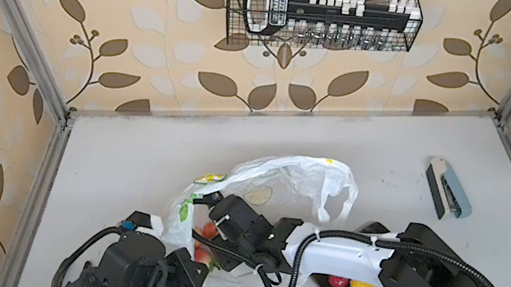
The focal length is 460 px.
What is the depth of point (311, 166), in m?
0.766
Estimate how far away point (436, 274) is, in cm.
58.4
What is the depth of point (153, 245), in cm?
54.4
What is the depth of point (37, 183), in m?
1.159
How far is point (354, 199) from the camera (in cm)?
81.7
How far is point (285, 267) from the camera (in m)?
0.689
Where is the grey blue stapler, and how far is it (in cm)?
(444, 187), 104.3 cm
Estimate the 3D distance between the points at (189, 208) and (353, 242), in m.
0.260
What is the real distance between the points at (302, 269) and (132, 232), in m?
0.255
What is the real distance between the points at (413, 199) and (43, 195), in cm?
86.2
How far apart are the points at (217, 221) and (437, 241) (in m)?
0.335
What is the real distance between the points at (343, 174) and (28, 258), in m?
0.682
